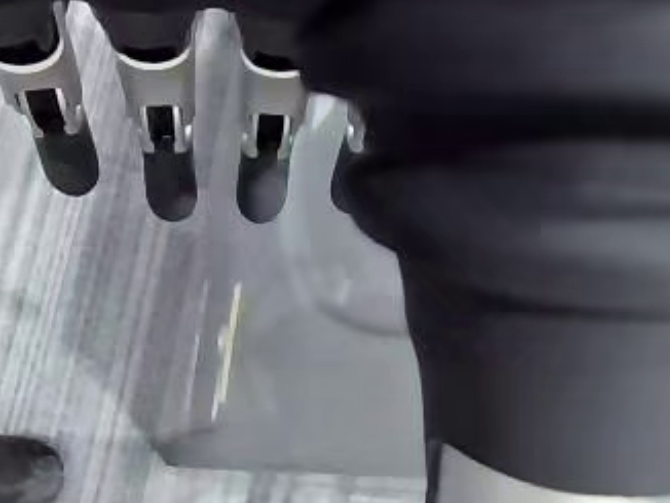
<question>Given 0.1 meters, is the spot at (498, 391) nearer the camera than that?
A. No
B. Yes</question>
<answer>B. Yes</answer>
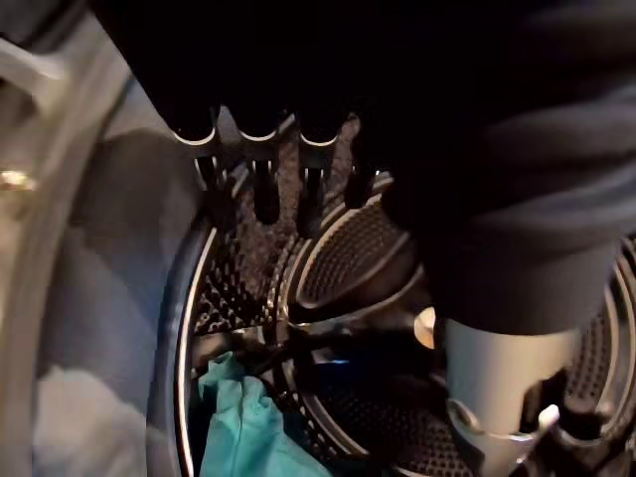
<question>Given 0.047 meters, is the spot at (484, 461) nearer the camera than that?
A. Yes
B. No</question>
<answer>B. No</answer>
